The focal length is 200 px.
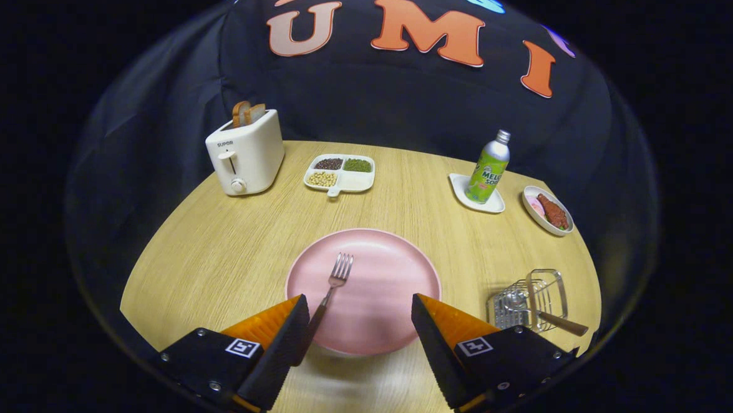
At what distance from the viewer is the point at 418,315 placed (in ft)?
0.393

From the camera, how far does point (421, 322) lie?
0.366 feet

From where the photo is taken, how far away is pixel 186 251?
270mm

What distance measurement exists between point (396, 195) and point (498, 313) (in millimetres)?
321

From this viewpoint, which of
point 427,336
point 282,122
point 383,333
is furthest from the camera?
point 282,122

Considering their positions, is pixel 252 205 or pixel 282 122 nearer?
pixel 252 205

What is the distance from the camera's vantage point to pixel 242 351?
0.051 meters

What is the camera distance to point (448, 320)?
0.094 meters

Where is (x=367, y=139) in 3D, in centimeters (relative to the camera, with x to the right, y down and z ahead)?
(0.3, -27.1, 68.1)

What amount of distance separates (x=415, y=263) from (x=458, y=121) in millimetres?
544

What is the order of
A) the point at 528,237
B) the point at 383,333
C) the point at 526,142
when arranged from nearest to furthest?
the point at 383,333
the point at 528,237
the point at 526,142

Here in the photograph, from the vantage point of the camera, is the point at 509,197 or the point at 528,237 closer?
the point at 528,237

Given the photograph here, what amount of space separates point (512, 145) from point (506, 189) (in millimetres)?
238

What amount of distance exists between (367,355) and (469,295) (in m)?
0.179

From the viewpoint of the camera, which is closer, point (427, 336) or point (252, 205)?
point (427, 336)

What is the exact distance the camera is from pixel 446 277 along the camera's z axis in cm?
27.9

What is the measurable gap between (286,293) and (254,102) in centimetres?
80.5

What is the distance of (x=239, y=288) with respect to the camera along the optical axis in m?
0.236

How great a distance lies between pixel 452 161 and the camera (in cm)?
58.5

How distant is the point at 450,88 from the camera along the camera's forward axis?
1.587ft

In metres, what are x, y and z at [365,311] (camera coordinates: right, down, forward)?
(-0.001, 0.153, 0.229)

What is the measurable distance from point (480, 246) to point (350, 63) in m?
0.659

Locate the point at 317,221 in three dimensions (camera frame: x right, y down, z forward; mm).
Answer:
(-87, 30, 358)
